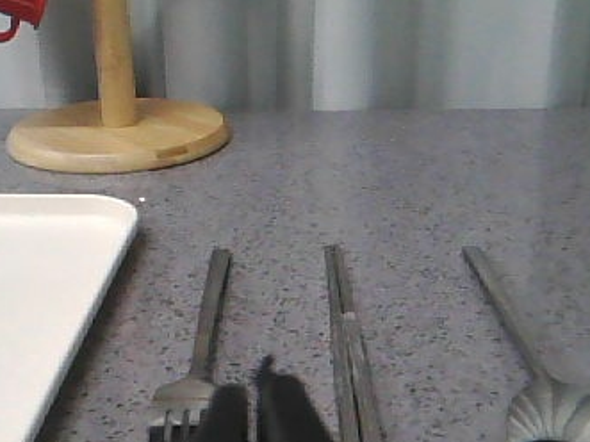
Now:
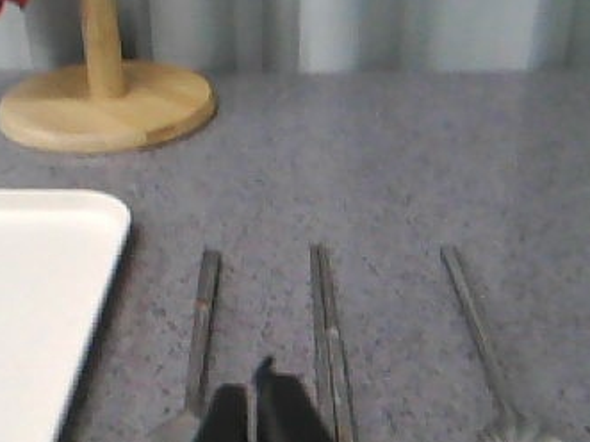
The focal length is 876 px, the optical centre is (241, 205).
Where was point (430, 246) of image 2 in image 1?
[451, 248]
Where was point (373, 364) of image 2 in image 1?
[393, 346]
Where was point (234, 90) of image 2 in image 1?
[247, 124]
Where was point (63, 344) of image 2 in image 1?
[62, 327]
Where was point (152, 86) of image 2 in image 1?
[164, 116]
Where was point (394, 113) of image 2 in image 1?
[410, 141]
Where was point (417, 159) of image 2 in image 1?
[435, 177]
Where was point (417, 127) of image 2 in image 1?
[434, 152]
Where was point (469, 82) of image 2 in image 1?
[486, 119]
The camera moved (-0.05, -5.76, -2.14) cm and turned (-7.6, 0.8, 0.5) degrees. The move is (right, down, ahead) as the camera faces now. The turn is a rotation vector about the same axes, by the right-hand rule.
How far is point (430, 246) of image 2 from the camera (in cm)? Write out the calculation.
In image 1: (451, 248)
Lens distortion: small
With the camera's turn undone = (451, 248) rotated by (7.6, -0.8, -0.5) degrees = (438, 130)
Disparity in y = 130 - 246 = -116 px
Pixels from centre = 130 - 205 = -75 px
Depth = (focal length * move down - pixels from centre * move ahead) / disparity = (876 * (-5.76) - (-75) * (-2.14)) / (-116) = (-5045.76 - 160.5) / (-116) = -5206.26 / (-116) = 44.9 cm
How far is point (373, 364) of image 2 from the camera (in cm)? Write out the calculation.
In image 1: (393, 346)
Lens distortion: small
With the camera's turn undone = (393, 346) rotated by (7.6, -0.8, -0.5) degrees = (379, 227)
Disparity in y = 227 - 364 = -137 px
Pixels from centre = 227 - 205 = 22 px
Depth = (focal length * move down - pixels from centre * move ahead) / disparity = (876 * (-5.76) - 22 * (-2.14)) / (-137) = (-5045.76 - (-47.08)) / (-137) = -4998.68 / (-137) = 36.5 cm
